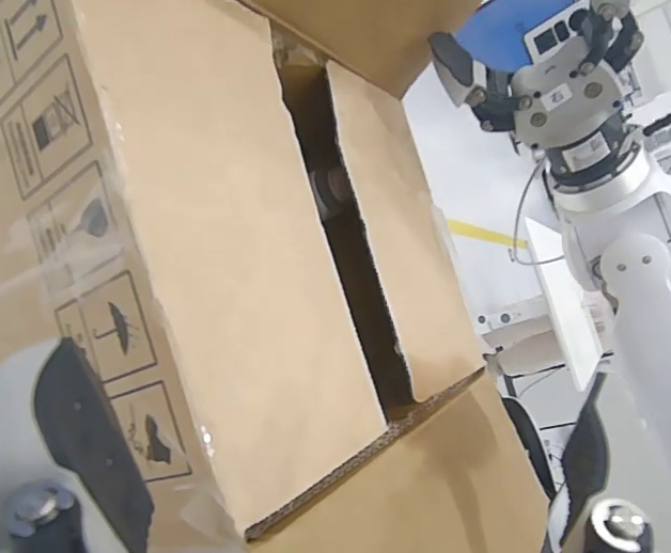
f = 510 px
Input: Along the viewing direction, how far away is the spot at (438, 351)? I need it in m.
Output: Roughly 0.346 m from the viewpoint.
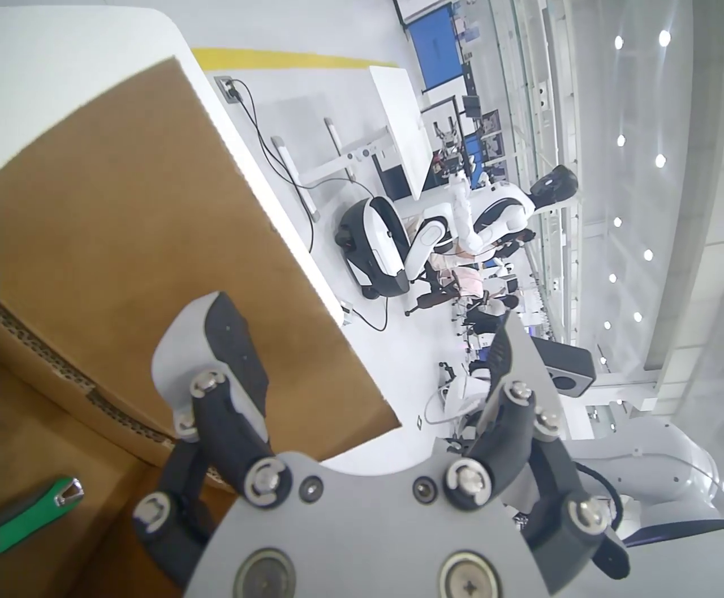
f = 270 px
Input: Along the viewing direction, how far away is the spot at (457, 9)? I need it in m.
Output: Roughly 4.286 m from the viewpoint.
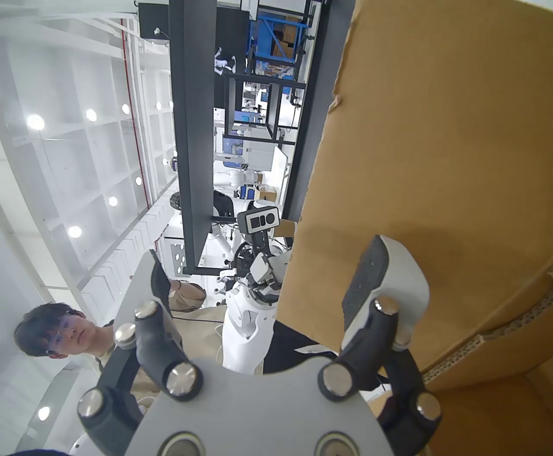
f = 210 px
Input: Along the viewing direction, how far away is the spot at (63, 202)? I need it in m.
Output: Roughly 3.384 m from the viewpoint.
